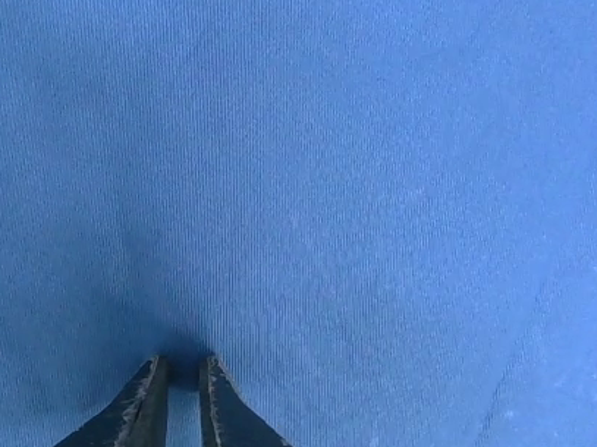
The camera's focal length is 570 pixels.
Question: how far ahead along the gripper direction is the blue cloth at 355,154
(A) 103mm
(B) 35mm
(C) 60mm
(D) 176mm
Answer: B

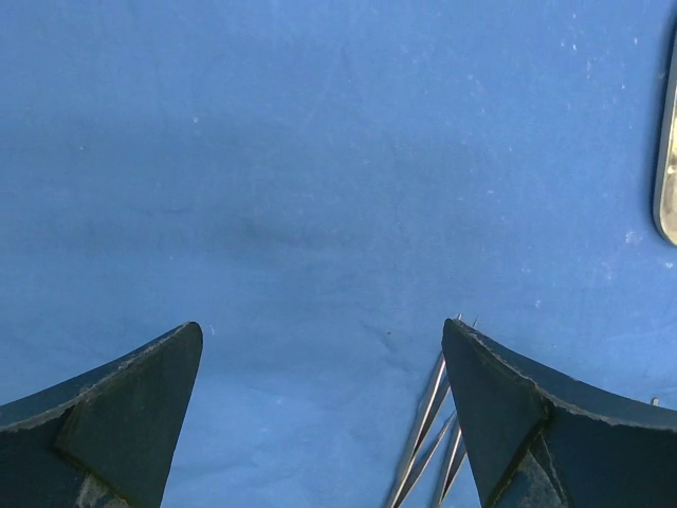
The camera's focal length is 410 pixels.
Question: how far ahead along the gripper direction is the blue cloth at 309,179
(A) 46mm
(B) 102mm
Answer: B

